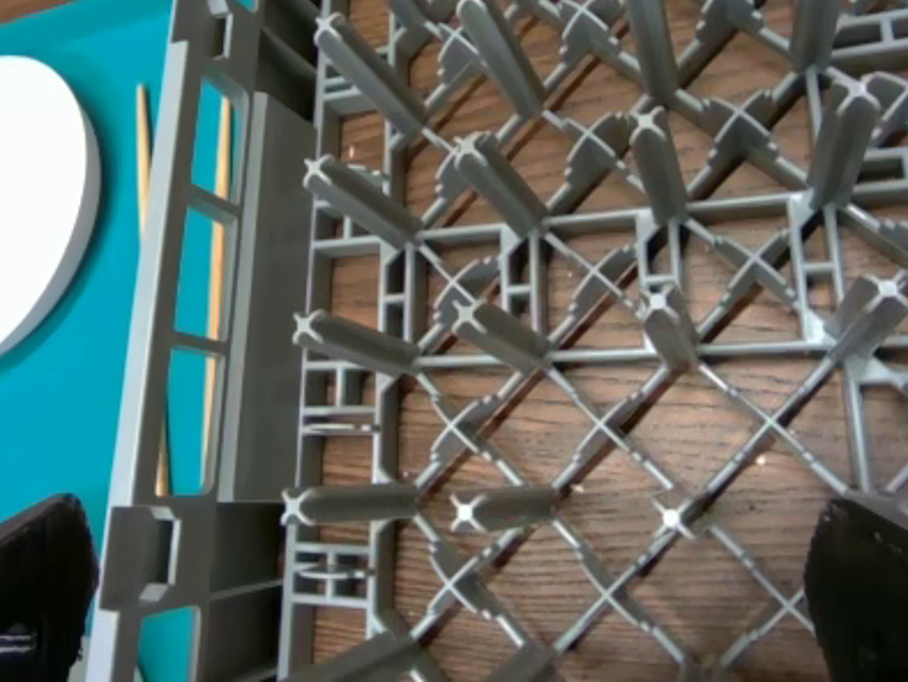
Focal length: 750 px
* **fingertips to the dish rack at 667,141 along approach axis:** 13.6 cm.
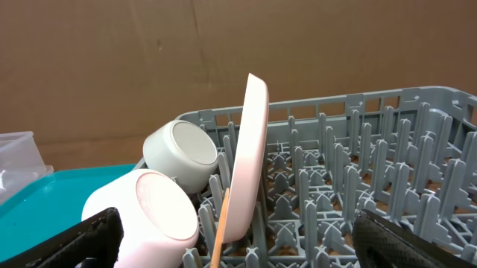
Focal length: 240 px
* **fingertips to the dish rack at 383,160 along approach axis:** 20.6 cm.
